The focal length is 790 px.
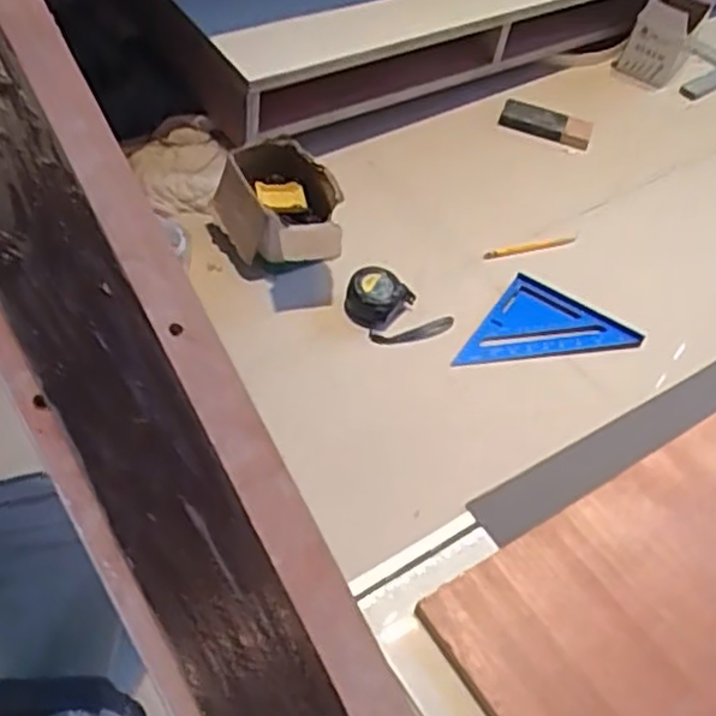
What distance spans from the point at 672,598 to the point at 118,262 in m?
0.644

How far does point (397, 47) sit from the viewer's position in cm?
112.8

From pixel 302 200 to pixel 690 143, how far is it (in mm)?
608

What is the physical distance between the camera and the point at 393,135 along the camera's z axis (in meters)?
1.212

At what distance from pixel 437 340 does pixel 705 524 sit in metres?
0.370

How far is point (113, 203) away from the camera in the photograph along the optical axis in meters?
0.412

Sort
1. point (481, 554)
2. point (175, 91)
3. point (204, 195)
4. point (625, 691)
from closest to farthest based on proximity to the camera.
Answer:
point (625, 691) → point (481, 554) → point (204, 195) → point (175, 91)

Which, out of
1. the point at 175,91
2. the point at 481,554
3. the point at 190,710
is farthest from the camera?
the point at 175,91

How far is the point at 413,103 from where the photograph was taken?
4.071 feet

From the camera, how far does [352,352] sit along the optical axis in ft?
3.261

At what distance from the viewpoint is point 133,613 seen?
0.370m

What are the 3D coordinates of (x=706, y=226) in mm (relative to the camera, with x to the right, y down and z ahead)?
(485, -183, 1111)

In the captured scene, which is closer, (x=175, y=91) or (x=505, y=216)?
(x=505, y=216)

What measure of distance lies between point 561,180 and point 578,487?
509 millimetres

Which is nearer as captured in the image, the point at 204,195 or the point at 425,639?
the point at 425,639

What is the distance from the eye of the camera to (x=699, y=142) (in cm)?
120.0

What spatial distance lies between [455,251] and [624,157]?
324 mm

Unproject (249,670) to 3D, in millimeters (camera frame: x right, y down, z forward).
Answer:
(-52, 151, 379)

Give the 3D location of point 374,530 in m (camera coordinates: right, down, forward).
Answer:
(0.017, 0.181, 0.829)

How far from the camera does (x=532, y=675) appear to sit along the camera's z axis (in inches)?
29.12

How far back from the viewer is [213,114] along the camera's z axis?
1.202 meters

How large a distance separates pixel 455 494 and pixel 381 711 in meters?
0.472
